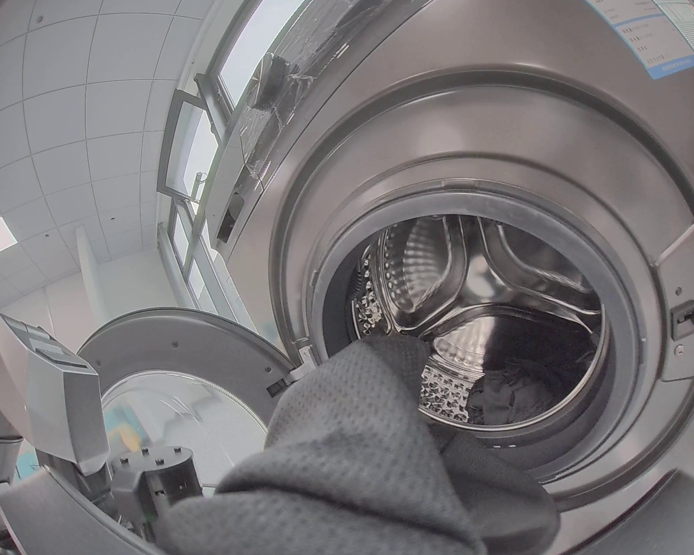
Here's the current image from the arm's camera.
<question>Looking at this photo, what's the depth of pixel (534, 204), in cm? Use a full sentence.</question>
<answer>The distance from the camera to pixel (534, 204) is 10.2 cm.</answer>
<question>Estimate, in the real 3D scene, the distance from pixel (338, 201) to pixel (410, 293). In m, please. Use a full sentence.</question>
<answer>Pixel (338, 201) and pixel (410, 293) are 0.360 m apart.</answer>
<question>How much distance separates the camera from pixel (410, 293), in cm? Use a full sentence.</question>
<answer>Measured from the camera, pixel (410, 293) is 50.8 cm away.</answer>
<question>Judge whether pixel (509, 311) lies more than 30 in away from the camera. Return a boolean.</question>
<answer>False</answer>
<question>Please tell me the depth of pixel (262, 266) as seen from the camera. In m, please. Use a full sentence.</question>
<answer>In camera coordinates, pixel (262, 266) has a depth of 0.298 m.</answer>
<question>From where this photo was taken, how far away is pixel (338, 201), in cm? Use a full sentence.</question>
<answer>Seen from the camera, pixel (338, 201) lies at a depth of 19.8 cm.</answer>
